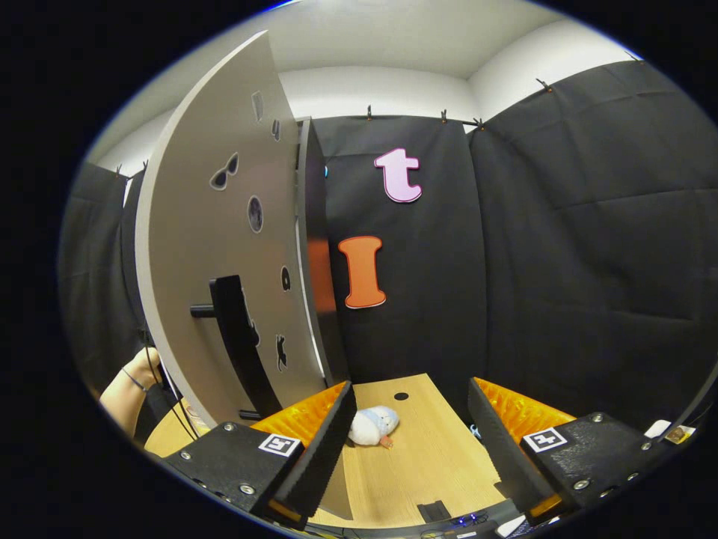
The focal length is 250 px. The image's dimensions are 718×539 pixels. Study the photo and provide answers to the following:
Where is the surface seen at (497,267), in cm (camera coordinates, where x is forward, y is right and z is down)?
(90.6, 59.1, -1.2)

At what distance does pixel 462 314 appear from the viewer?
1.007m

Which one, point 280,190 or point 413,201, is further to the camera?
point 413,201

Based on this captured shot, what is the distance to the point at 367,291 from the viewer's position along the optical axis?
1.029 metres

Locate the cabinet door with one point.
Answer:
(219,247)

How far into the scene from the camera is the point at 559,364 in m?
0.558

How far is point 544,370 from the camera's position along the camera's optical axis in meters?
0.620

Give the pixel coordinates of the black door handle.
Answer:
[234, 337]

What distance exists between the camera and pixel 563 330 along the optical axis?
0.558m

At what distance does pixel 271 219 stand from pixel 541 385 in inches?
41.39

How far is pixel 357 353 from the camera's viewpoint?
1.043 metres

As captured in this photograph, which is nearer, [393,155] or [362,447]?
[362,447]

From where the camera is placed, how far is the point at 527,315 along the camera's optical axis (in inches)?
28.90

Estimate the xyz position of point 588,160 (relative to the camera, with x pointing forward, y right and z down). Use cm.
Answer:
(38.4, 64.0, -38.5)

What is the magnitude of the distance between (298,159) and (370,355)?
94.1cm

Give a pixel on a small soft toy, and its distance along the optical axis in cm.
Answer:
[374,425], 54.7 cm

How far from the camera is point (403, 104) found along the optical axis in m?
1.028

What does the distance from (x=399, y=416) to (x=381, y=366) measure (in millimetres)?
365

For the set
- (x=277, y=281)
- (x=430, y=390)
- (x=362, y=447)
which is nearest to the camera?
(x=277, y=281)

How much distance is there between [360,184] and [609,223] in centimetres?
96.3
